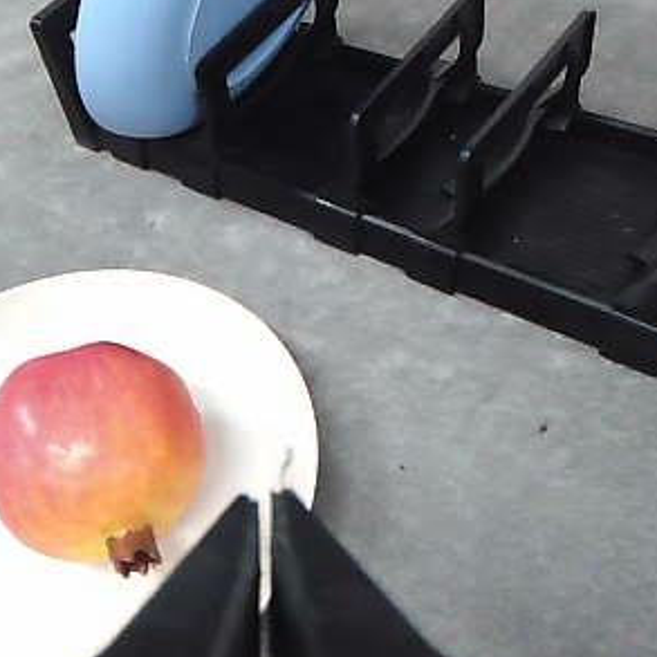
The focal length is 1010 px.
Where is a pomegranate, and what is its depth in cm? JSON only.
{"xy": [90, 427], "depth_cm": 34.4}
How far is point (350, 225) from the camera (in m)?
0.456
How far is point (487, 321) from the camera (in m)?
0.429
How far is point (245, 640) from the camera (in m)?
0.093
